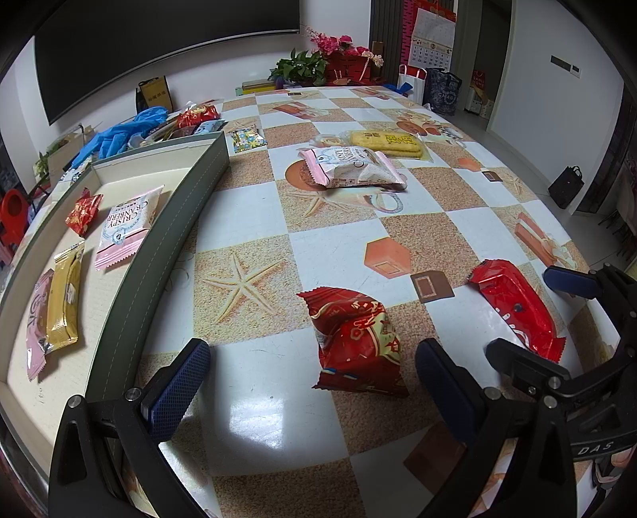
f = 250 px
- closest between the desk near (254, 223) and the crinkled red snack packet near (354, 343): The crinkled red snack packet.
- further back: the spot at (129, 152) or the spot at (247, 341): The spot at (129, 152).
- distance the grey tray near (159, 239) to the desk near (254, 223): 66 millimetres.
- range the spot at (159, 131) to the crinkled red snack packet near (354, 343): 408 millimetres.
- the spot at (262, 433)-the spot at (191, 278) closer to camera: The spot at (262, 433).
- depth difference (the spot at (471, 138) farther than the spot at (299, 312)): 150 millimetres.
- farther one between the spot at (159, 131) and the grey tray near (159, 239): The spot at (159, 131).
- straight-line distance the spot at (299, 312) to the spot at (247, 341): 30 millimetres.
